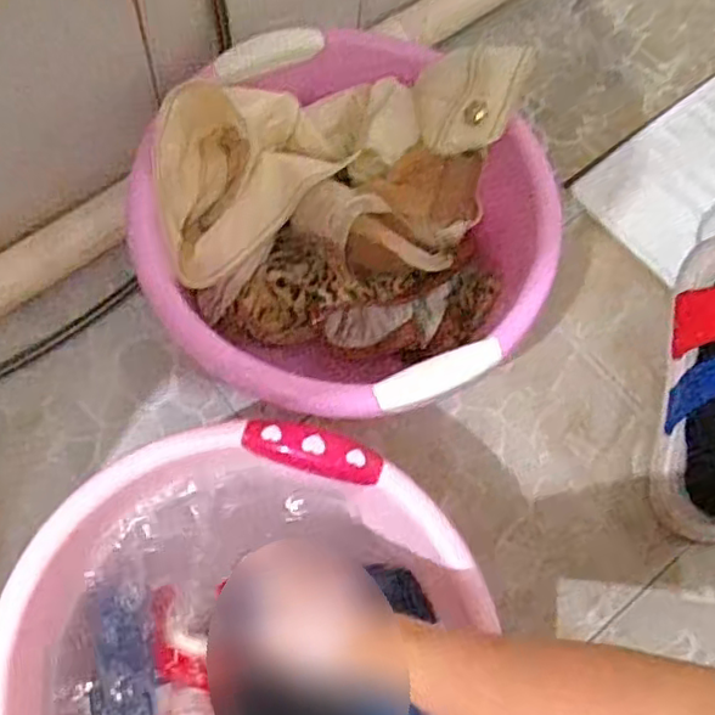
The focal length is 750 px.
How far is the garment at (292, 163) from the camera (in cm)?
62.8
